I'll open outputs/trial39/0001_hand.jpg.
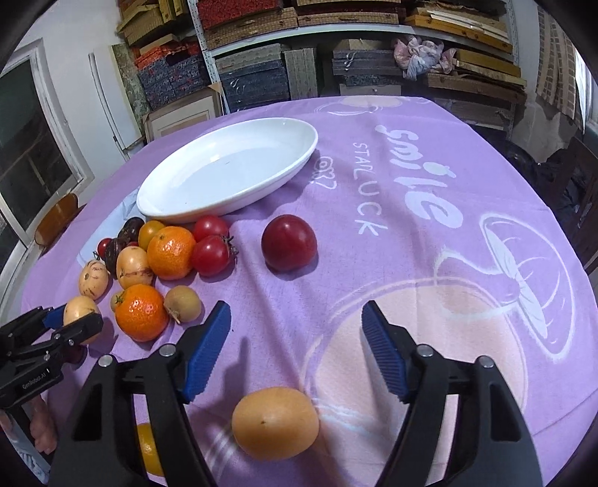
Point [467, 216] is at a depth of 179 mm.
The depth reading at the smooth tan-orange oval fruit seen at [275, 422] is 82 mm.
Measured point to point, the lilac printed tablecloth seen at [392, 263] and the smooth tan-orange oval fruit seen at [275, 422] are 134 mm apart.
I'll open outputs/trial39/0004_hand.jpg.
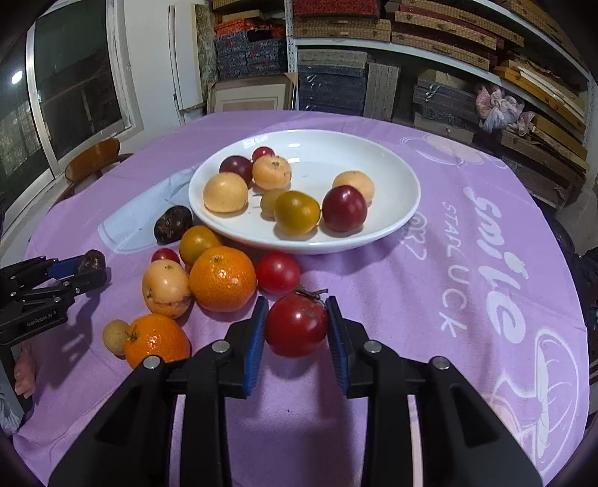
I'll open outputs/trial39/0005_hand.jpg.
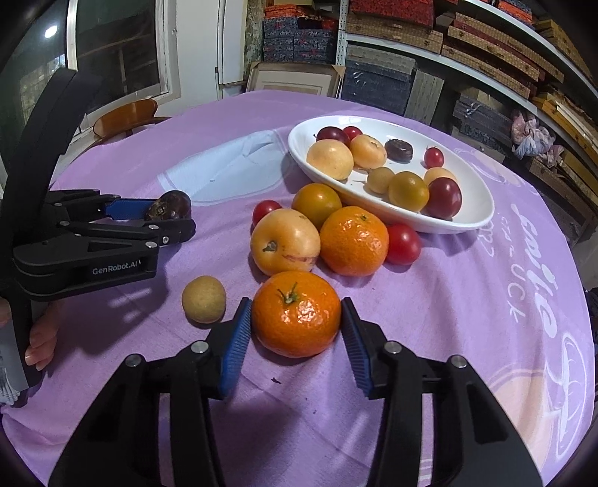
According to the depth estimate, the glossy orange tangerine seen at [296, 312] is 100 mm from the camera.
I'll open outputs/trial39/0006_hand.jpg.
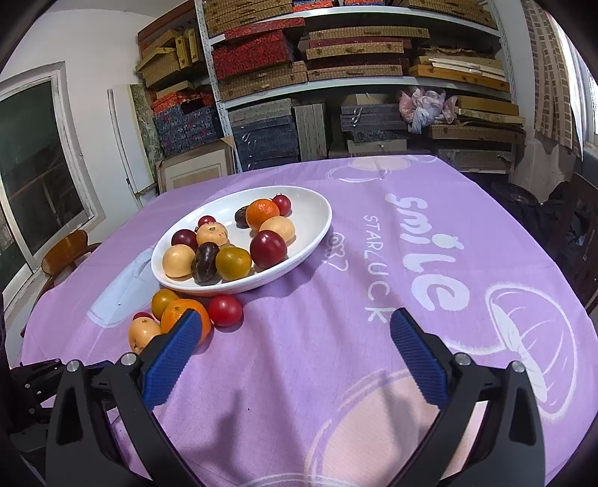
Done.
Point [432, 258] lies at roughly 229 mm from the camera.
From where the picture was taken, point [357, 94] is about 1050 mm away.
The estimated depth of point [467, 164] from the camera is 988 mm.
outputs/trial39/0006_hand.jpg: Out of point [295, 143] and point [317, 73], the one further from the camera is point [295, 143].
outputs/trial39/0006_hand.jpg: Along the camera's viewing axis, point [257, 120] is 1236 mm out.
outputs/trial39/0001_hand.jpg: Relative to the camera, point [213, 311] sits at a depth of 103 mm.
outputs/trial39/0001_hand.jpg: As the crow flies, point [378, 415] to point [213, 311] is 106 mm.
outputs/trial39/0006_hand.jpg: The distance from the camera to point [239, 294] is 227 mm.
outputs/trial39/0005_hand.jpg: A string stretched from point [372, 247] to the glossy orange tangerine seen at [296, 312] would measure 64 mm.
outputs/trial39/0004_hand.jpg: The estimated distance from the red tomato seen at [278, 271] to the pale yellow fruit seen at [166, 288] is 81 mm.
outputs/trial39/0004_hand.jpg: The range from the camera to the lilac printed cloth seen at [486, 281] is 165 mm.
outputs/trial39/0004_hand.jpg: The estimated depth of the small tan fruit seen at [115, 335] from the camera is 123 mm.
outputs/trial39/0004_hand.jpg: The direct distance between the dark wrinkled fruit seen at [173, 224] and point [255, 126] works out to 378 mm.
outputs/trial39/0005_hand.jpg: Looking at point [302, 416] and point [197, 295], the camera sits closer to point [302, 416].
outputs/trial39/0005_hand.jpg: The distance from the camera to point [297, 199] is 171 mm.
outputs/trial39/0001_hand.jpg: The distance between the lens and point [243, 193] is 194 mm.
